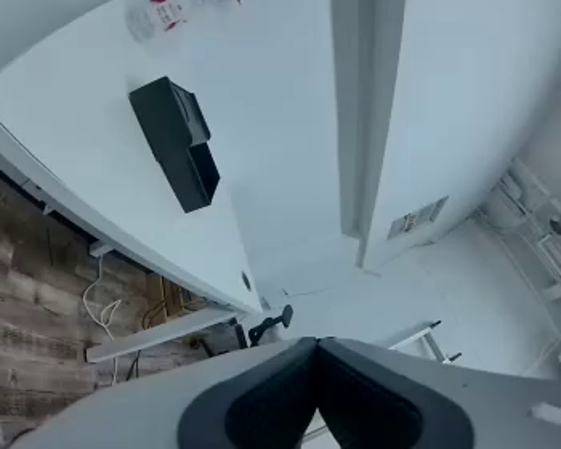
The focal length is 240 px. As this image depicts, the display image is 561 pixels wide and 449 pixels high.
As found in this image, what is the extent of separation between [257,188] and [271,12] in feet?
2.35

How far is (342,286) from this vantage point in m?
2.05

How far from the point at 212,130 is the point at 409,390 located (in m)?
0.90

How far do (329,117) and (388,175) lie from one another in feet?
1.39

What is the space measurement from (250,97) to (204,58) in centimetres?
19.8

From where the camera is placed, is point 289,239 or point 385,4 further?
point 289,239

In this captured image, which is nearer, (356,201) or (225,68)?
(225,68)

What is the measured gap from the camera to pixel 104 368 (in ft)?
3.55

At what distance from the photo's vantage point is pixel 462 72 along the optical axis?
0.72 metres

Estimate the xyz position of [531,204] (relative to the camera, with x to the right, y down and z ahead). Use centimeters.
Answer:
(215.1, -17.8, 144.8)

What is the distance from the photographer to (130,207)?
0.30m

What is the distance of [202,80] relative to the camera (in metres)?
0.67

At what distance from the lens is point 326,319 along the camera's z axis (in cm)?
195.1

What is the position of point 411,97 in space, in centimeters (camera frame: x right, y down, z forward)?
(47.8, -48.3, 76.2)

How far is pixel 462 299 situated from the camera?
1.77m

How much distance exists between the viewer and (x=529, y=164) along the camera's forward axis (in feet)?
4.50

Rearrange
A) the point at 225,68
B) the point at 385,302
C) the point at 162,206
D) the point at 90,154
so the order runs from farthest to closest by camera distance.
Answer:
1. the point at 385,302
2. the point at 225,68
3. the point at 162,206
4. the point at 90,154

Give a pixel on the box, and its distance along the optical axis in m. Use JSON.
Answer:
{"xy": [175, 143], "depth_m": 0.430}
